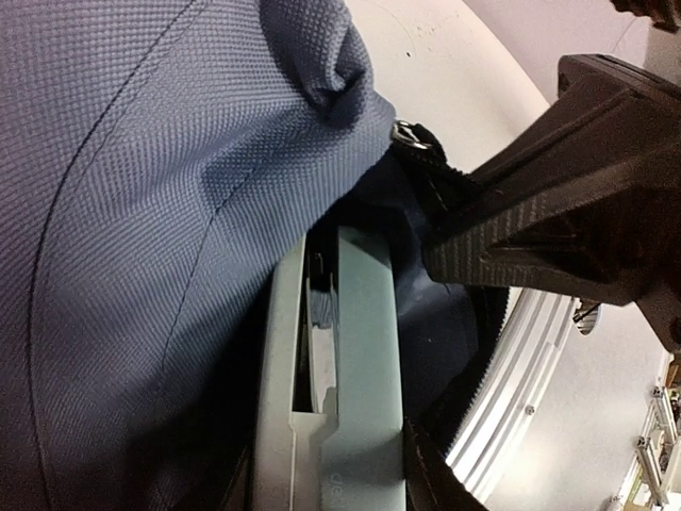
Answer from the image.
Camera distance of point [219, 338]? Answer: 3.7 inches
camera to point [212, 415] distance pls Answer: 3.9 inches
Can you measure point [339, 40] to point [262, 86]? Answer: 0.7 inches
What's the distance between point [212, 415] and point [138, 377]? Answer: 1.3 inches
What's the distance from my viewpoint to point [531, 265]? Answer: 3.5 inches
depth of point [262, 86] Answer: 2.6 inches
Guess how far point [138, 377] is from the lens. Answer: 2.9 inches
